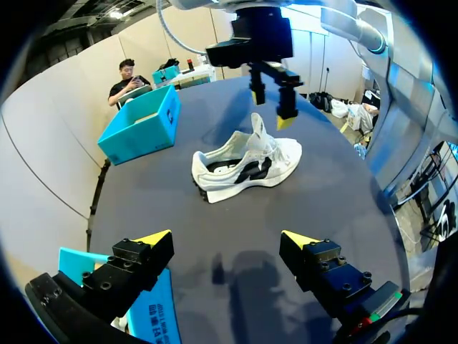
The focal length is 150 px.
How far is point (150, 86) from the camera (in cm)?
136.1
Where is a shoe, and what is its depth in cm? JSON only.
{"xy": [247, 161], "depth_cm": 30.8}
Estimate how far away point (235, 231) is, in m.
0.312
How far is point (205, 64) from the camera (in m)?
1.592
